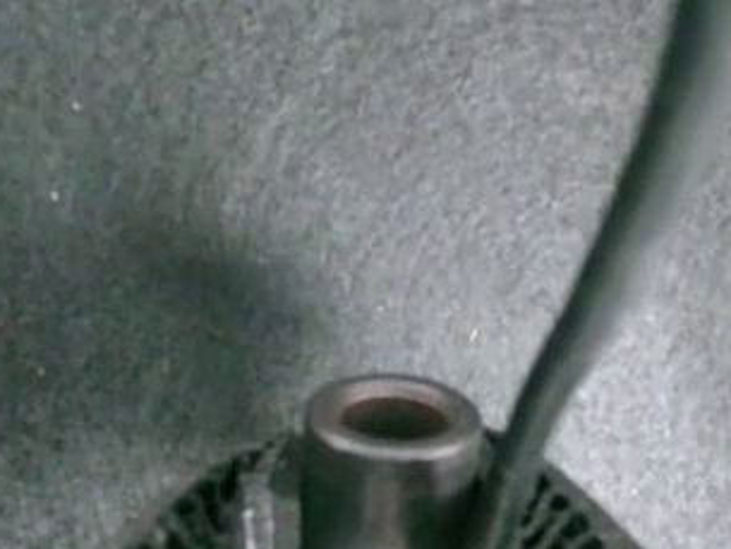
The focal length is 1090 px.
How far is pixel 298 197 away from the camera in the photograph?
16.8 cm

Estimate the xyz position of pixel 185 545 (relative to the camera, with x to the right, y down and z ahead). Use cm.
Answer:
(-1.8, 2.6, 10.7)

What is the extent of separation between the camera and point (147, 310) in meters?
0.169

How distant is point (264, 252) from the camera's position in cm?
16.9

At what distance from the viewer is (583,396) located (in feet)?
0.557

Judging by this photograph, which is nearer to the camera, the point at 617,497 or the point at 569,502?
the point at 569,502

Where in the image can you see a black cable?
(674, 140)

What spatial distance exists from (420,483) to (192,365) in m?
0.066

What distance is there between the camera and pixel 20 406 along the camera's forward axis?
0.560 ft

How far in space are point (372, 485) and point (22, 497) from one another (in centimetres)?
8.2

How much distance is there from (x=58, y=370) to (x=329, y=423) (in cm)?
6.9

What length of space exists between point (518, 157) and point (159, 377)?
65mm

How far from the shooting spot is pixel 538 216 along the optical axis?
16.8 centimetres

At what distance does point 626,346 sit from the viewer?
0.169 meters

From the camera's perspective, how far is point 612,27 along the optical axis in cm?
16.5

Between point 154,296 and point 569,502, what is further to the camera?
point 154,296

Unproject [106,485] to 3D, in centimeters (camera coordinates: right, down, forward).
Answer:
(-4.1, 3.3, 17.2)
